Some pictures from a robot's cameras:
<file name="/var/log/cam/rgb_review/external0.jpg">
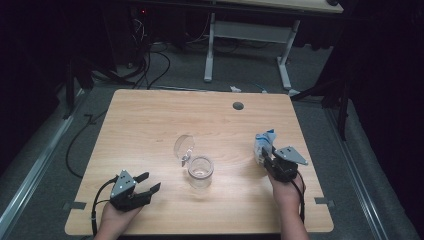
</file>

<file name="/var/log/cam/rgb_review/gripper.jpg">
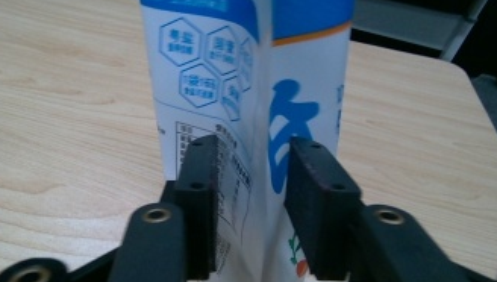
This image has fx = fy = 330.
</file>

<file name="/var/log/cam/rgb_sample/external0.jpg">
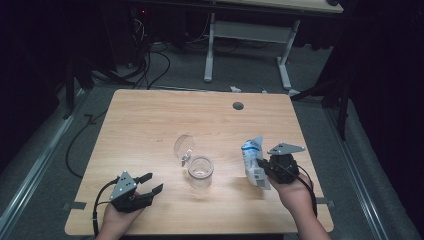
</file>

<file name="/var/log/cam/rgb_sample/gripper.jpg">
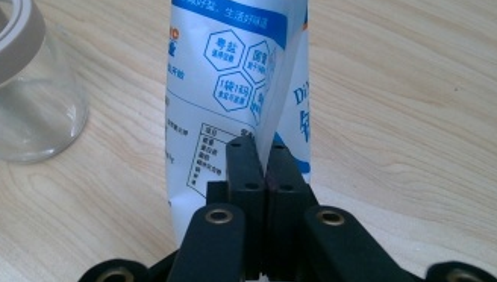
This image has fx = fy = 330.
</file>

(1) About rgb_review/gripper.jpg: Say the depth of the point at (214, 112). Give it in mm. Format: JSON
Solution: {"result_mm": 99}
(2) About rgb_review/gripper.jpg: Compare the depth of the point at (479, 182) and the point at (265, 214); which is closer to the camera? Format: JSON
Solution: {"result": "point at (265, 214)"}
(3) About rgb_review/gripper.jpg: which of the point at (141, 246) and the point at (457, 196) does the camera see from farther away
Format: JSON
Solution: {"result": "point at (457, 196)"}
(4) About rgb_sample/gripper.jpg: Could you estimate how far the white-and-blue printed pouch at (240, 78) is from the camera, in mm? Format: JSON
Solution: {"result_mm": 126}
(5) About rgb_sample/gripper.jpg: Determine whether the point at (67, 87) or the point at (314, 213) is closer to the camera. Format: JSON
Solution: {"result": "point at (314, 213)"}
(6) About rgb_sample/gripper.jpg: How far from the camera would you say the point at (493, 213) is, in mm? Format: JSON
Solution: {"result_mm": 235}
